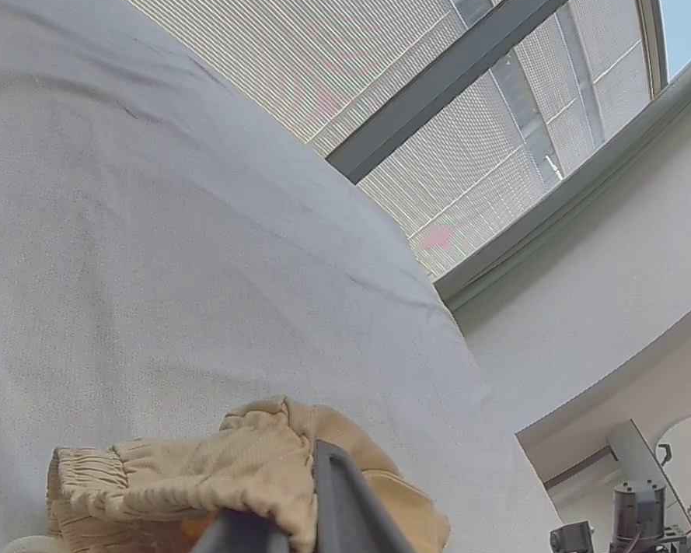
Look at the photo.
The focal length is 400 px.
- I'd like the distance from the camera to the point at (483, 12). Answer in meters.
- approximately 1.306 meters
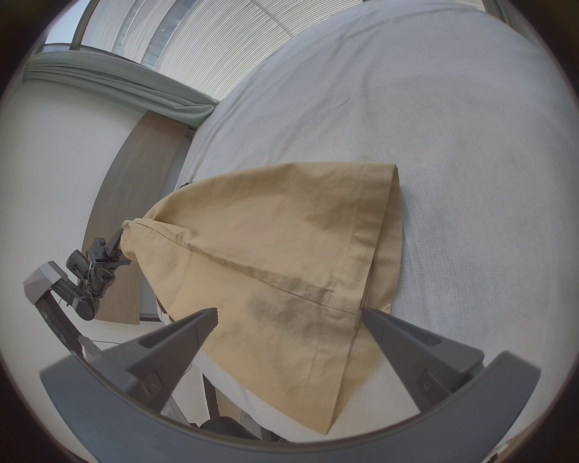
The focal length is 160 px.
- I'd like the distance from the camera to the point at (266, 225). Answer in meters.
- approximately 0.146 meters
